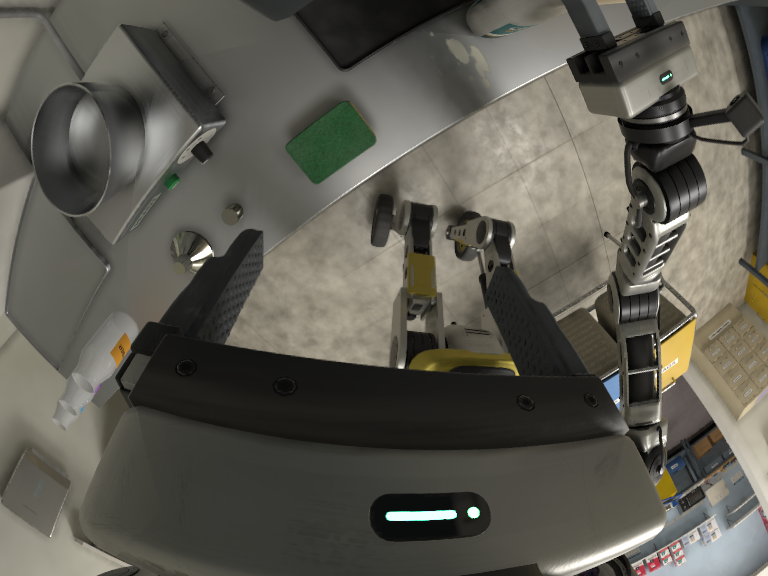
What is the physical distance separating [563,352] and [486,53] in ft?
1.27

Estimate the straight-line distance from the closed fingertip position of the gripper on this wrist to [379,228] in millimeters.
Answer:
1033

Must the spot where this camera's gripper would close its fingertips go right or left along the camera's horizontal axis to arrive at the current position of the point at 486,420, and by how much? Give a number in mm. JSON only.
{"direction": "right", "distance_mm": 22}

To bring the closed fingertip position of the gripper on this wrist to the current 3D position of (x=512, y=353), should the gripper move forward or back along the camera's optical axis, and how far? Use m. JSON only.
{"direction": "back", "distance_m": 0.025}

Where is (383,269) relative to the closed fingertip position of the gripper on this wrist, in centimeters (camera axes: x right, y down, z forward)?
(-0.1, -7.4, 134.7)

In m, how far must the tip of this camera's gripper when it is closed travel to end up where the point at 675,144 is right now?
0.24

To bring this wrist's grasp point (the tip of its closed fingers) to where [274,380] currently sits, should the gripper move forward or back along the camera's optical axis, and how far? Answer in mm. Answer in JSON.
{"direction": "back", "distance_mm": 94}

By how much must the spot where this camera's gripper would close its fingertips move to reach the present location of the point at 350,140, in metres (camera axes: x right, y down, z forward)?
(-0.037, -0.161, 0.200)

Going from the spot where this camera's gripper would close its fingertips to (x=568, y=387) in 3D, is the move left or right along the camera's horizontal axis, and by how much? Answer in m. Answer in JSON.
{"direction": "right", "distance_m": 0.047}

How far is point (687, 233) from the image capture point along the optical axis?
55.67 inches

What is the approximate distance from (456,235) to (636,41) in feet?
3.52

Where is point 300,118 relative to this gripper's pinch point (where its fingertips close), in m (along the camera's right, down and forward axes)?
(-0.103, -0.201, 0.210)

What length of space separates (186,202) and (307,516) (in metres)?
0.49

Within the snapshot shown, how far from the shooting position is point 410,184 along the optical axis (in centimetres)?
128.5

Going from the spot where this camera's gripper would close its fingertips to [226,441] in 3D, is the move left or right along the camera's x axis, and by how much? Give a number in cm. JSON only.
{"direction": "left", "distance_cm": 2.4}

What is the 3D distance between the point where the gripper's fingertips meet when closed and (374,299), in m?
1.44

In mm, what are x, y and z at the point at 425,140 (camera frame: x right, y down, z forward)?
(53, -187, 385)

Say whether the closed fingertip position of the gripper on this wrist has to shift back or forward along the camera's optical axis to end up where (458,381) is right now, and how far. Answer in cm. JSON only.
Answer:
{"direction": "back", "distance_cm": 8.5}

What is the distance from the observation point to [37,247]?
41.2cm

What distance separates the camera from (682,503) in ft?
9.11
